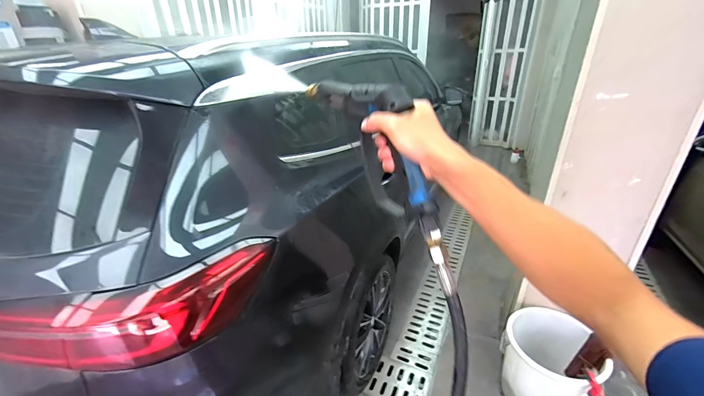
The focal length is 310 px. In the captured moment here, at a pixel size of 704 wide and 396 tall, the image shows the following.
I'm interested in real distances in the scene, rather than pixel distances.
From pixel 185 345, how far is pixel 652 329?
33.39 inches

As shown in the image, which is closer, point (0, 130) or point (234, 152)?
point (0, 130)

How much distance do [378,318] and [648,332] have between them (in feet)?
5.121

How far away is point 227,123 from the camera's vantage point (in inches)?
56.28

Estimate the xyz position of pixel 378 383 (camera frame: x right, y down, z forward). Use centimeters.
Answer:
(14.6, 100.8, 168.9)

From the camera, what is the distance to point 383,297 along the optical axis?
68.63 inches

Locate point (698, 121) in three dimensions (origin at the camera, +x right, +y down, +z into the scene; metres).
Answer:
(1.157, -0.256, 1.041)

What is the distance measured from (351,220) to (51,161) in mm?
1268

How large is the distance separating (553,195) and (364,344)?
3.763ft

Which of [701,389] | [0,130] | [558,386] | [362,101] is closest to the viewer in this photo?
[701,389]

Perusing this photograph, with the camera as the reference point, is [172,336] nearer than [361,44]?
Yes

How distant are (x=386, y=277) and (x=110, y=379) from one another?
127.4 cm

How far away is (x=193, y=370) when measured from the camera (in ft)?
2.681

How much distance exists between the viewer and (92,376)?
650 mm

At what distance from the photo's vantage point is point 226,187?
5.099ft

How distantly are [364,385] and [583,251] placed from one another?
5.176 ft

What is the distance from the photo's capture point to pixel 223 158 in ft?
4.902

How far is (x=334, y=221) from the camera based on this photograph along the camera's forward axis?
6.181 feet

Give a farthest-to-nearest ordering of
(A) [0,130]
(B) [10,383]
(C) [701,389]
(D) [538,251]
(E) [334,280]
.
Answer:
(E) [334,280] → (A) [0,130] → (B) [10,383] → (D) [538,251] → (C) [701,389]

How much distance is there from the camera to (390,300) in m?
1.869

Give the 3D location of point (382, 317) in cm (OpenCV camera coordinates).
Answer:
(17.2, 68.8, 178.7)

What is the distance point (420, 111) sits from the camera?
15.44 inches

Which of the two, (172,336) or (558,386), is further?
(558,386)
